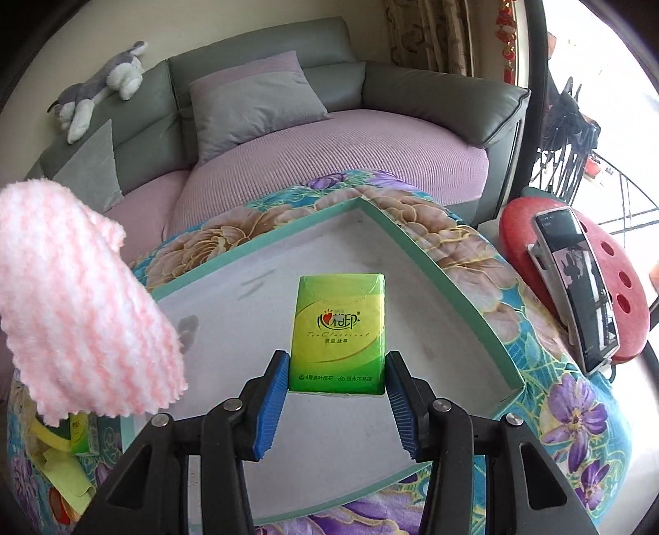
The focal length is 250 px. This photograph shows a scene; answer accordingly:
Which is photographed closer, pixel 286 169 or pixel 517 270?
pixel 517 270

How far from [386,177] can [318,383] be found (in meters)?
0.34

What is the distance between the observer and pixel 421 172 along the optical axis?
18.62 inches

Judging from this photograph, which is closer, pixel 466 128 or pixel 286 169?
pixel 286 169

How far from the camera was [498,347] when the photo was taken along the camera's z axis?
0.13m

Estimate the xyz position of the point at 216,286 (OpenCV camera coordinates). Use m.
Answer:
(-0.123, -0.005, 0.245)

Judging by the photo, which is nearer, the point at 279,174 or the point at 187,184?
the point at 279,174

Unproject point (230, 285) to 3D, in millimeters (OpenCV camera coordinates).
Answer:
(-107, -5, 246)

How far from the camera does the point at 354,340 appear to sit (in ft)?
0.38

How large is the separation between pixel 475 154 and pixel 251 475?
2.425ft

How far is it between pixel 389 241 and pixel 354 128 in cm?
46.6

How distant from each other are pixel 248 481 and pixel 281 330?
125mm

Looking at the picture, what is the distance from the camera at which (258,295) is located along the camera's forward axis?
231mm

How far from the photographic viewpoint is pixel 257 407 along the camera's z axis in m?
0.08

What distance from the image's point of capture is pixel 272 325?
8.20 inches

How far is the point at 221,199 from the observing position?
1.368 feet

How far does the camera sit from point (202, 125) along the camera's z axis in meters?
0.56
